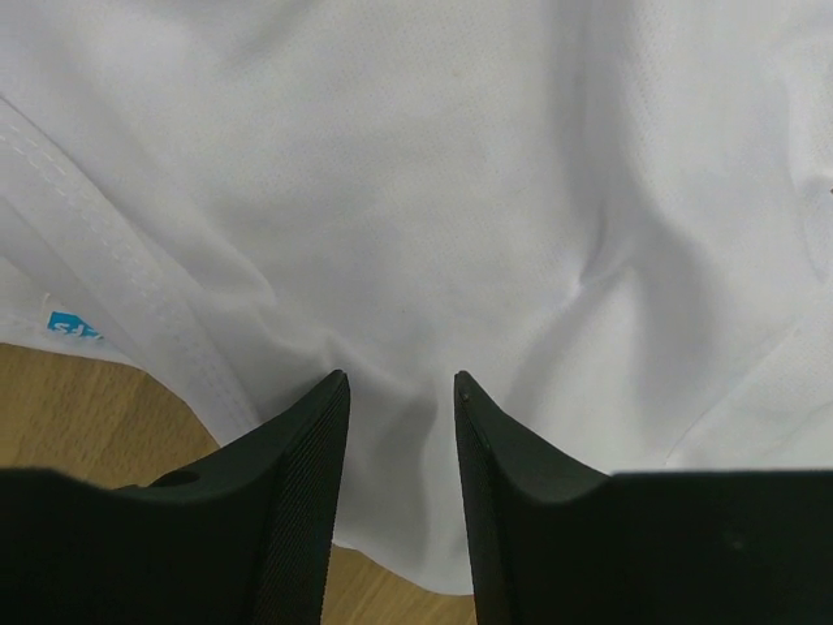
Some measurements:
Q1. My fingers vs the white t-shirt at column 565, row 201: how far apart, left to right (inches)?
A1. 2.0 right

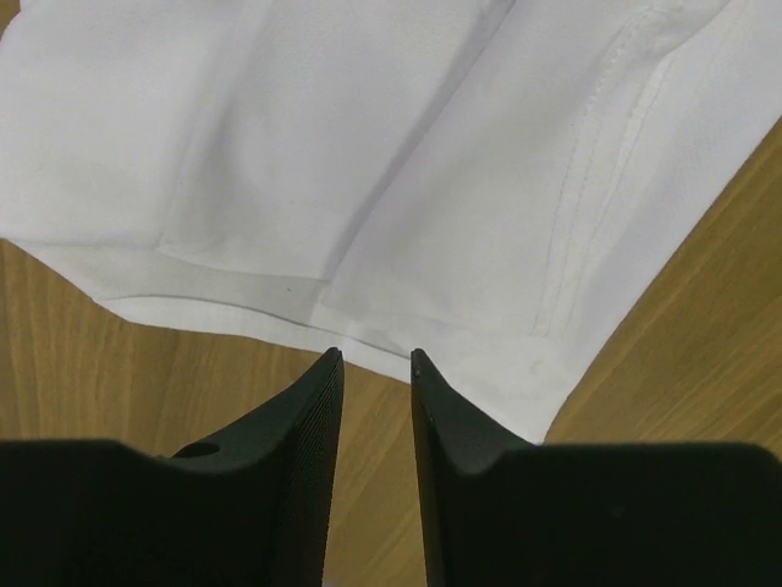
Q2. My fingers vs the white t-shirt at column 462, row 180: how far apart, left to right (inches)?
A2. 1.2 right

